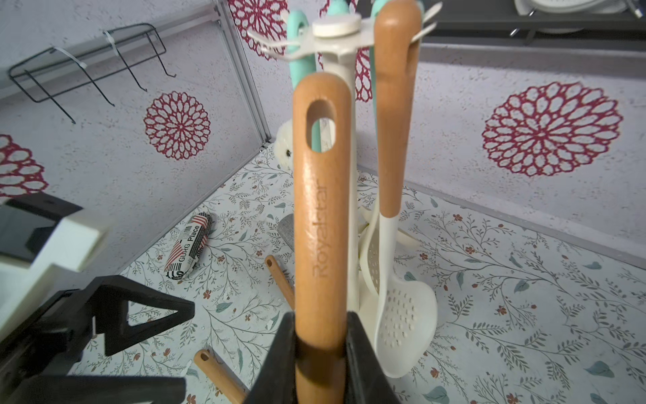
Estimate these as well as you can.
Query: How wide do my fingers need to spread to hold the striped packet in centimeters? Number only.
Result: 6.0
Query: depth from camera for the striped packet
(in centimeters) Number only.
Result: 51.4
